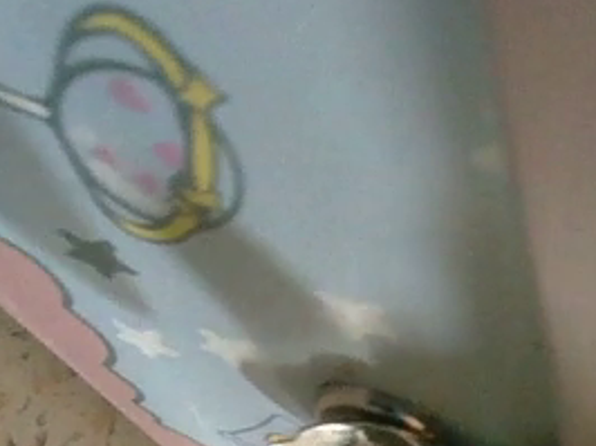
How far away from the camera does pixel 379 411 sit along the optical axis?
8.0 cm

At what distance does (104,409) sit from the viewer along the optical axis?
120mm

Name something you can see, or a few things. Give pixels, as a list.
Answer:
- tin (323, 79)

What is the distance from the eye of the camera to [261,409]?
0.317ft

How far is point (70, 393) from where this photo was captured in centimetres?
11.4

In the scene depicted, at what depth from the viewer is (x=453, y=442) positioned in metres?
0.079
